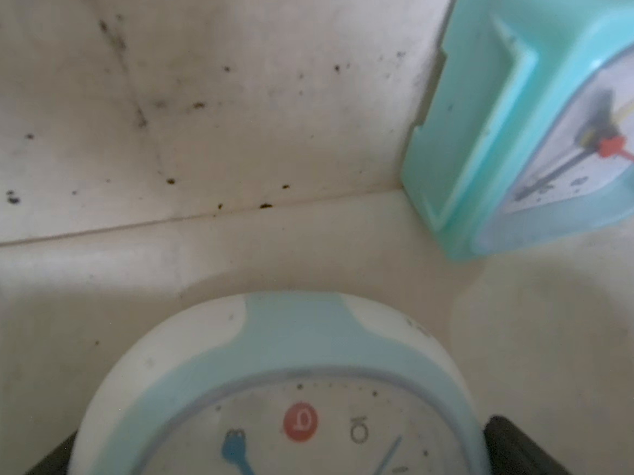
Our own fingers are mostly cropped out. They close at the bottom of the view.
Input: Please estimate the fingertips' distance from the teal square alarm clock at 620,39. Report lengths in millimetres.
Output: 105 millimetres.
